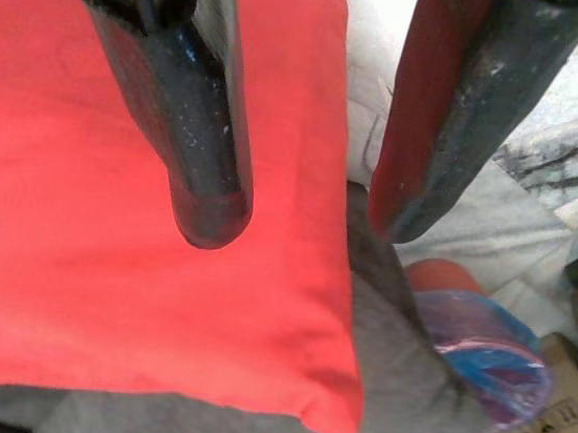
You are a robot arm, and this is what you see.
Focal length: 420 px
1. What's the camera's distance to pixel <30, 211>?
A. 19.5 cm
B. 10.0 cm
A.
2. What's the camera's distance to pixel <86, 190>?
A. 70.6 cm
B. 20.1 cm
C. 30.6 cm
D. 46.5 cm
B.
3. What's the camera's distance to pixel <414, 170>?
A. 11.9 cm
B. 7.4 cm
C. 4.6 cm
D. 19.1 cm
B.
